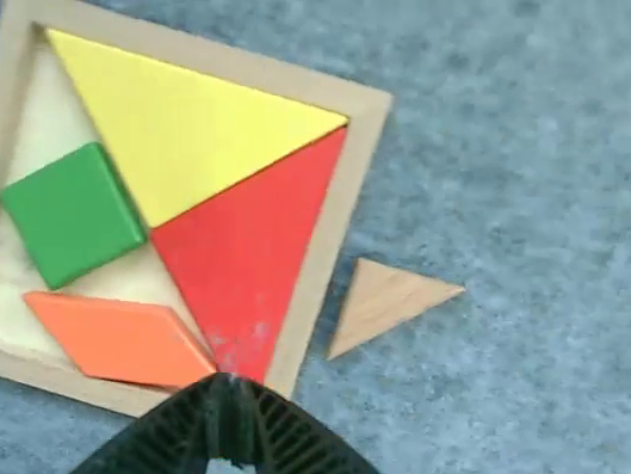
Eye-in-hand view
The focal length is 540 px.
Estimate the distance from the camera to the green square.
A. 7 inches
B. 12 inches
A.
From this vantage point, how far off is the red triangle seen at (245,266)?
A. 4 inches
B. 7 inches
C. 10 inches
B.
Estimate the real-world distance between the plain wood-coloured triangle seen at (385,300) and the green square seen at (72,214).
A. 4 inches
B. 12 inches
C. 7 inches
A.
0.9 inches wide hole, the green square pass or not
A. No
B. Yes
A.
